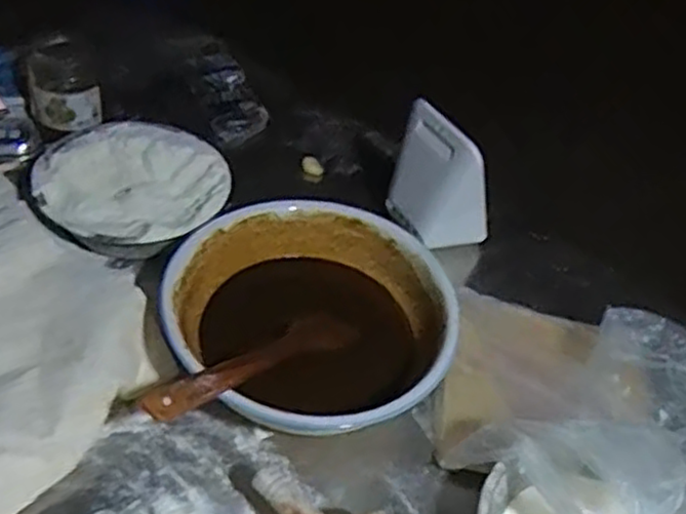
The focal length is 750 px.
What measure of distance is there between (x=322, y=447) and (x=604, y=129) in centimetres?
51.7

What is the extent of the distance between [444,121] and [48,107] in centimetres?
42.6

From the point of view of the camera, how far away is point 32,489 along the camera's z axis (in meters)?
0.562

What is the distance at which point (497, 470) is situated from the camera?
1.866ft

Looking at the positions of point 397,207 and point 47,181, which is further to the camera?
point 397,207

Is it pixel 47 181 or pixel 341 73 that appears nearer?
pixel 47 181

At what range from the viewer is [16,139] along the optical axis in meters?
0.847

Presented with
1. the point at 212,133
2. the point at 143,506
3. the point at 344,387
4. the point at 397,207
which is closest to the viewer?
the point at 143,506

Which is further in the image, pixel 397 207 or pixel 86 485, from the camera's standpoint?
pixel 397 207

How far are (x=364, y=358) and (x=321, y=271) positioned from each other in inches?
4.45

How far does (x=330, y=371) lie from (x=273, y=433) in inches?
2.79

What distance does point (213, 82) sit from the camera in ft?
3.106

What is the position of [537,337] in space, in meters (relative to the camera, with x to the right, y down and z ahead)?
(0.193, 0.079, 0.743)

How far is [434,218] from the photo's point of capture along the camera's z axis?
0.778 m

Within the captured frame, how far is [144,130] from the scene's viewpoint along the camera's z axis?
31.76 inches

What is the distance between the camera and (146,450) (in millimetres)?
612

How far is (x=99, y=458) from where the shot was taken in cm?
60.4

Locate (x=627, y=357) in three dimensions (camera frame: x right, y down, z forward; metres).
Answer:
(0.253, 0.089, 0.668)

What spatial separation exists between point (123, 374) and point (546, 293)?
0.468 metres

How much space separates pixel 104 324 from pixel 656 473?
44.4cm

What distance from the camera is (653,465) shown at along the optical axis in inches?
21.14

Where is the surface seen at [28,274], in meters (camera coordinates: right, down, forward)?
(-0.278, 0.015, 0.662)

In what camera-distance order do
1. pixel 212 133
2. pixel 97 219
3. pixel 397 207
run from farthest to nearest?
pixel 212 133
pixel 397 207
pixel 97 219
